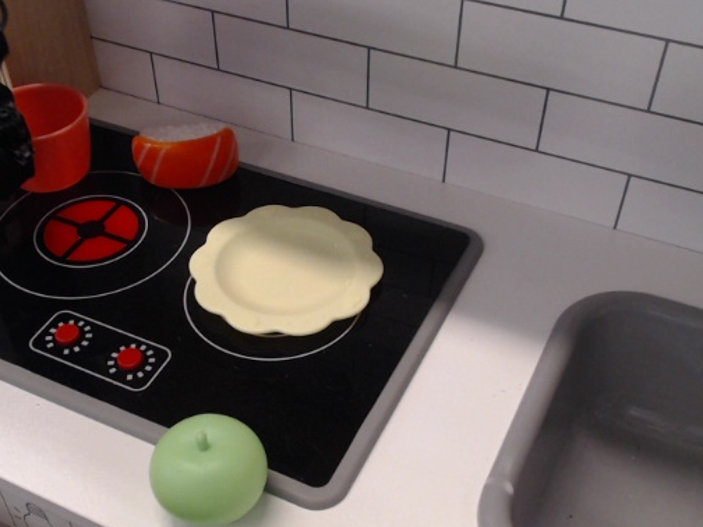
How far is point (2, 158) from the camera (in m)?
0.427
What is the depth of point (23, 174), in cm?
46.1
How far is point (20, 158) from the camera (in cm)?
42.2
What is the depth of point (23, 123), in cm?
42.7
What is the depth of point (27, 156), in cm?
42.6
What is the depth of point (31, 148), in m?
0.426
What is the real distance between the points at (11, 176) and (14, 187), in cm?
0.8
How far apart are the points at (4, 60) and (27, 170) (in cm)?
6.0
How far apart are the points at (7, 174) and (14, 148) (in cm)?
3.3
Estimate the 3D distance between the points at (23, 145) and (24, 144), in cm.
0.1
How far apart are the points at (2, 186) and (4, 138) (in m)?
0.030
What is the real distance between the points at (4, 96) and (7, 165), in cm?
3.5
